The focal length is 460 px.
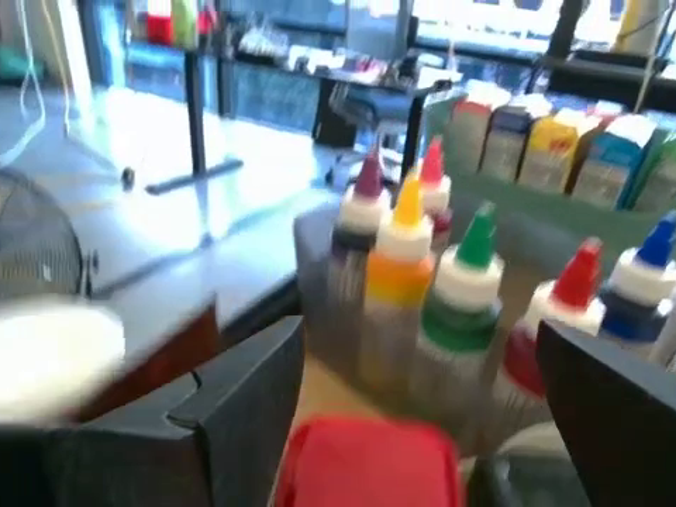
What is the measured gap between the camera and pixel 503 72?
2.853 metres

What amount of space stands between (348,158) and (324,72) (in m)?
1.438

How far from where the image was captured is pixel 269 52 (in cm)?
206.9

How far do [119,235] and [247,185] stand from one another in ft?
2.883

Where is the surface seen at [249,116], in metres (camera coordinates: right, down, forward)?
(-0.745, -1.178, 3.998)

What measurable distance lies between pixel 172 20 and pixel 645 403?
248.5cm

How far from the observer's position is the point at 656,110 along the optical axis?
0.826 meters

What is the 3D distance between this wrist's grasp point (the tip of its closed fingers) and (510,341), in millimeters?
99

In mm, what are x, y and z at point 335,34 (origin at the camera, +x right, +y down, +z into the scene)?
(-8, -1516, 3171)

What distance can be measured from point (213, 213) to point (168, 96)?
230.8 cm

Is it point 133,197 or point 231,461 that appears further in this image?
point 133,197

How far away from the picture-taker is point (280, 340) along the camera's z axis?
91mm

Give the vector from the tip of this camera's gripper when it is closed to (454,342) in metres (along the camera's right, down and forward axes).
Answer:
(0.031, 0.019, 0.086)

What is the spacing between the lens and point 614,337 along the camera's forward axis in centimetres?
21.5

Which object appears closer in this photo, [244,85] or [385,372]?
[385,372]

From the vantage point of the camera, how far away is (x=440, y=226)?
287 mm

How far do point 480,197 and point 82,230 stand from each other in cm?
218.9

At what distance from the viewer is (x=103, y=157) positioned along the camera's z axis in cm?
302.1

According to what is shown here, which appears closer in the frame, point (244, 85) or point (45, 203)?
point (45, 203)

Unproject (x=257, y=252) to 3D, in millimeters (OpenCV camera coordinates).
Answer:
(-364, -3, 2125)

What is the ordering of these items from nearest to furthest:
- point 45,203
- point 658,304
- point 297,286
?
1. point 658,304
2. point 297,286
3. point 45,203

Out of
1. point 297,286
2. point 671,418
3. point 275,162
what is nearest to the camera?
point 671,418

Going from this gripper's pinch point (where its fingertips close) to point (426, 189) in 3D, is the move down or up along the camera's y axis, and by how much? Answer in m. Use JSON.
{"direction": "up", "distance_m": 0.060}

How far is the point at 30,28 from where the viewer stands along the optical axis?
4165mm

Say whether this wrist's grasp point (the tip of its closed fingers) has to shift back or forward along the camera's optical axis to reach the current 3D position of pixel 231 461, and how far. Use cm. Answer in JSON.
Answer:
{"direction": "back", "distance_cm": 3.8}

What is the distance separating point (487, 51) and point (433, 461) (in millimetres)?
3177

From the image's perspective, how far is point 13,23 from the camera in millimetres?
4168
